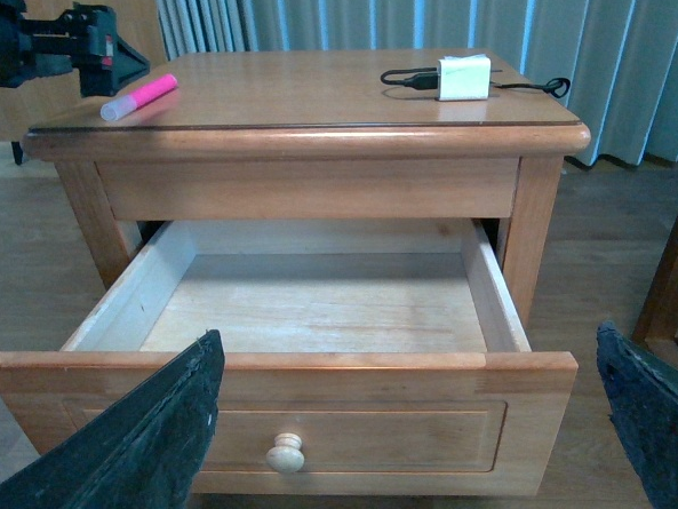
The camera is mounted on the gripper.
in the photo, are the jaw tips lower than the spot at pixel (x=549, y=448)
No.
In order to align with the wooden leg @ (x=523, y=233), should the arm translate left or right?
With respect to the fingers, the wooden leg @ (x=523, y=233) is located on the right.
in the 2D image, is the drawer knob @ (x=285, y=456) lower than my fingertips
Yes.
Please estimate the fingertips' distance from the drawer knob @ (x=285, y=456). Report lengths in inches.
The gap between the jaw tips and the drawer knob @ (x=285, y=456) is about 9.3 in.
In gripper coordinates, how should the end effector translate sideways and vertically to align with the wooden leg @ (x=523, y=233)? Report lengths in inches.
The alignment correction needed for the wooden leg @ (x=523, y=233) in the end effector's frame is 5.5 in to the right and 5.5 in down.
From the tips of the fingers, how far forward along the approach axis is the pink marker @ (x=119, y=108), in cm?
The approach depth from the fingertips to the pink marker @ (x=119, y=108) is about 32.7 cm.
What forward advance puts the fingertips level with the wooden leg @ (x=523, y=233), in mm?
Along the gripper's pointing direction, the wooden leg @ (x=523, y=233) lies ahead of the fingertips by 297 mm.
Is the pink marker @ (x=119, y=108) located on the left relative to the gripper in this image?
yes
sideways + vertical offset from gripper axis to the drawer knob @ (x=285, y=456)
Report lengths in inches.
Aligning the claw with the drawer knob @ (x=285, y=456) in the gripper's frame takes 2.4 in to the left and 7.9 in down.
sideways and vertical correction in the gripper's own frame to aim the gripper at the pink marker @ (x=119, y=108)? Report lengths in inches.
Aligning the claw with the pink marker @ (x=119, y=108) in the gripper frame takes 8.9 in to the left and 1.1 in down.
